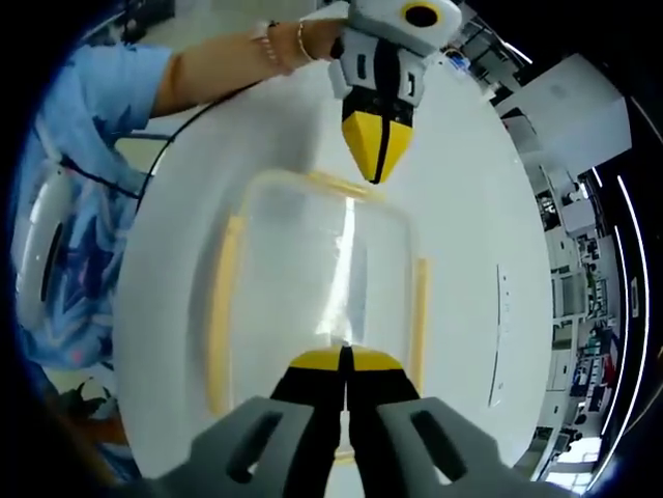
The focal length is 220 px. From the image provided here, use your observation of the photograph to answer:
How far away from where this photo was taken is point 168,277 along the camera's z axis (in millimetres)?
149

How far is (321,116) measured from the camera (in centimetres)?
26.7

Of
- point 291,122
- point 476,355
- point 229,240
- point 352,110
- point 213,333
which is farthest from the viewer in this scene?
point 476,355

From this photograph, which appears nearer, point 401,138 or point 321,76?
point 401,138

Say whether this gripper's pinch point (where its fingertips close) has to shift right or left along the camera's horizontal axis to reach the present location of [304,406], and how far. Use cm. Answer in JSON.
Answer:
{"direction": "left", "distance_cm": 2.4}

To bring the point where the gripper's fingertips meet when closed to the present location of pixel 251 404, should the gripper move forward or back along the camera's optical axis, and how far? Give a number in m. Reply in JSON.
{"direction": "back", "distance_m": 0.076}

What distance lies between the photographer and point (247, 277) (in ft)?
0.593

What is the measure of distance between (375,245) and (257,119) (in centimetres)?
21.7

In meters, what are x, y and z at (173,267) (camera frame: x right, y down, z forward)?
(-0.155, 0.014, 0.153)

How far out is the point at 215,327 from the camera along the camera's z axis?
15.8 cm

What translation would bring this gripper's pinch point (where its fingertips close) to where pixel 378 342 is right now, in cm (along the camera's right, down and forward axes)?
(2.6, 4.2, 9.0)

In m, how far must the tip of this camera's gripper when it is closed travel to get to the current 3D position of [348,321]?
0.084

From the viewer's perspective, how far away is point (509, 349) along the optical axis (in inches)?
13.19

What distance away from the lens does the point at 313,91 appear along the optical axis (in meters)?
0.276

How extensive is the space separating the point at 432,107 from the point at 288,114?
0.403 m

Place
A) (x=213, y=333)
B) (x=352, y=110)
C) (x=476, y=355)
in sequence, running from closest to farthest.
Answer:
(x=352, y=110) < (x=213, y=333) < (x=476, y=355)

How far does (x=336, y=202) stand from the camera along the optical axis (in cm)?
23.8

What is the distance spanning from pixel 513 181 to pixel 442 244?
59.9cm

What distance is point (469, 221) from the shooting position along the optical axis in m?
0.351

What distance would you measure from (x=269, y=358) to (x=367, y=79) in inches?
9.35

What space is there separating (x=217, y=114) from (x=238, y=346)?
0.270 m

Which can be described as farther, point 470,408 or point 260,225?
point 470,408

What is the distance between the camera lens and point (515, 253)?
430 millimetres

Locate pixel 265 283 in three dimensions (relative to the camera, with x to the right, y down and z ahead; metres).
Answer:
(-0.071, 0.029, 0.187)

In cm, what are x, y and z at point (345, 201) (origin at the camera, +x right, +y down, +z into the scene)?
(0.2, -5.7, 24.4)

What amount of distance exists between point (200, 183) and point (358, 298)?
0.205 metres

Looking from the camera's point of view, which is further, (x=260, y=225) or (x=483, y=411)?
(x=483, y=411)
